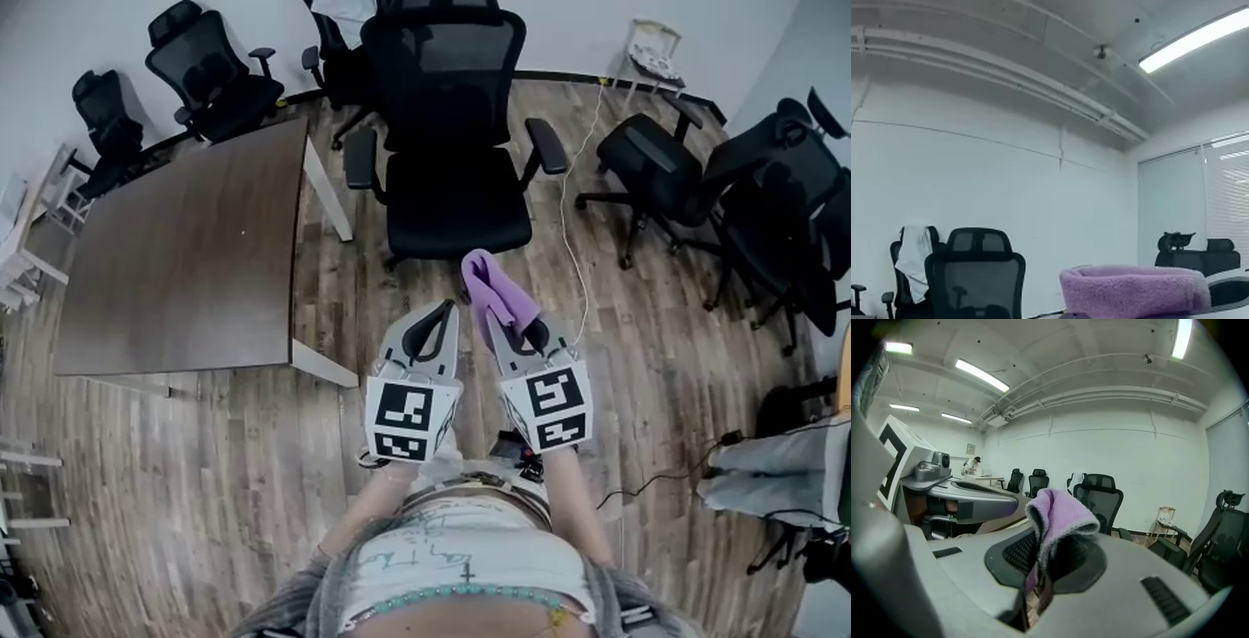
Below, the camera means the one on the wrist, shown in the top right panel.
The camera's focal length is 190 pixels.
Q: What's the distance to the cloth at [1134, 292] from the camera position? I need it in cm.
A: 8.9
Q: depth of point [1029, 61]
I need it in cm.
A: 251.6
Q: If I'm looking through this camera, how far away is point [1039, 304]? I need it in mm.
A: 1770
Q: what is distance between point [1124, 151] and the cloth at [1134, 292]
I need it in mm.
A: 3497
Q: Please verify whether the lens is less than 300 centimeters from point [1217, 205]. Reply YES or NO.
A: YES
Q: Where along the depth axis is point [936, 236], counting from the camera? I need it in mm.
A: 1560
